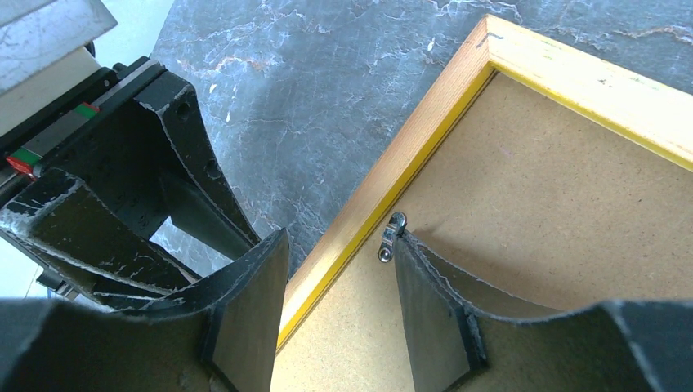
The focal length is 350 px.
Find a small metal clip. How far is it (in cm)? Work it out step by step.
Position in the image: (386, 248)
Edge pixels: (380, 261), (401, 213)
Apparent size = √((401 − 380)² + (261 − 213)²) = 52 px
Real size ≈ 2.4 cm
Distance = focal length × real size ÷ apparent size = 350 × 2.4 ÷ 52 = 16.2 cm
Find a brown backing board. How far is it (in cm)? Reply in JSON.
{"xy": [540, 200], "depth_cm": 12.5}
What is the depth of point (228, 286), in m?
0.086
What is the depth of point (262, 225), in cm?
23.6
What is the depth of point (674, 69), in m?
0.113
